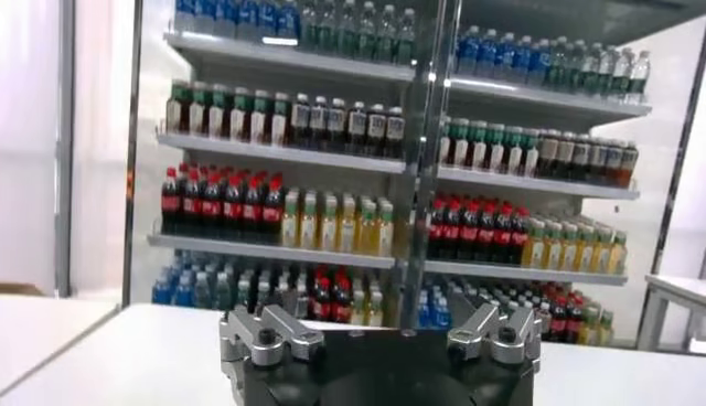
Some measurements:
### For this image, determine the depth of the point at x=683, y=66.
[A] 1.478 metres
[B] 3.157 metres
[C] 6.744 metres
A

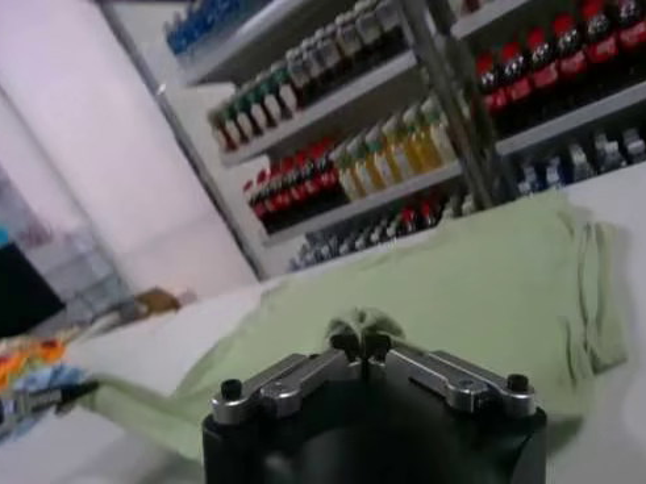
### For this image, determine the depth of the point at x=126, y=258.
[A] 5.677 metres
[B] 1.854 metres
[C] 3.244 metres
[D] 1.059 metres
C

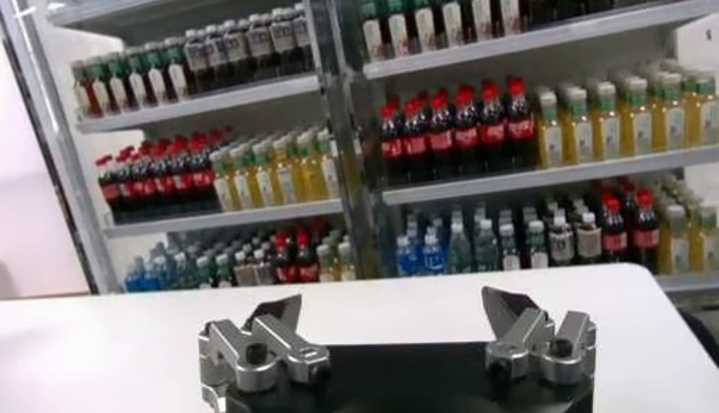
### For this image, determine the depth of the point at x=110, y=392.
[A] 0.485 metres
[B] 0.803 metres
A

